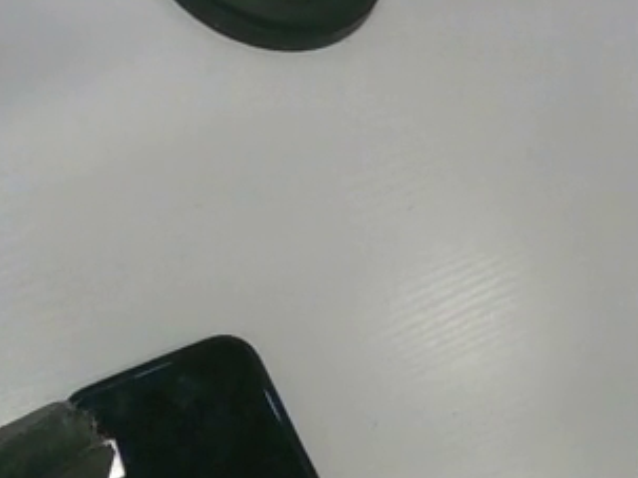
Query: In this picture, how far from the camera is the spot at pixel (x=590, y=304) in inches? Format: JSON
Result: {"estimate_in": 16}
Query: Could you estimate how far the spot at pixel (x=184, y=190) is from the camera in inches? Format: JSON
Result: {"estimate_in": 15}
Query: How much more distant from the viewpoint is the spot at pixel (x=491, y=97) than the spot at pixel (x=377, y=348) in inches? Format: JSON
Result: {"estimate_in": 3}
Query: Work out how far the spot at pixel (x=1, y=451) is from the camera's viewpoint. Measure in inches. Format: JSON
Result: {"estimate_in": 5}
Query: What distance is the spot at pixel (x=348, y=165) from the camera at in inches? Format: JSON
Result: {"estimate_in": 16}
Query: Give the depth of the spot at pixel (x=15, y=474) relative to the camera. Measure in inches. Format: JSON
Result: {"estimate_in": 5}
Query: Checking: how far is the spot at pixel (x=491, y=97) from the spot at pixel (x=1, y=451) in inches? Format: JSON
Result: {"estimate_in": 14}
